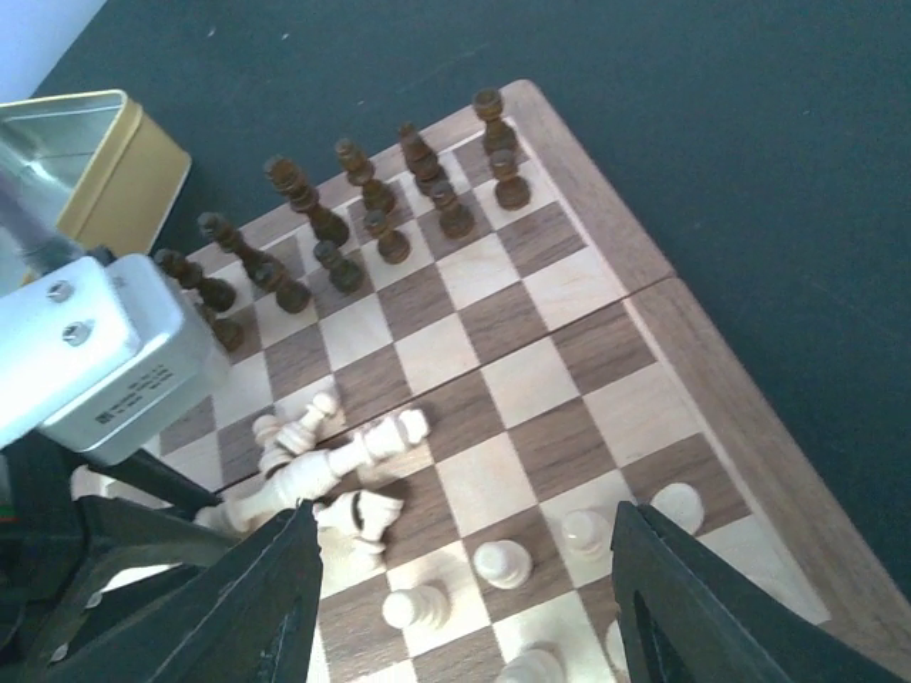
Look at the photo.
Looking down the gripper's axis, how far ahead of the tips is the board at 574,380?
~0.113 m
distance left right from fingers to the pale cream wooden chessman at 308,477?
Left by 0.058 m
Tell me the gap between the fingertips and the dark brown round-based chessman at 393,248.
~0.179 m
remaining TCP advance to the pale cream wooden chessman at 308,477?
~0.094 m
Looking at the image, how far left or right of the fingertips is the board?
Right by 0.042 m
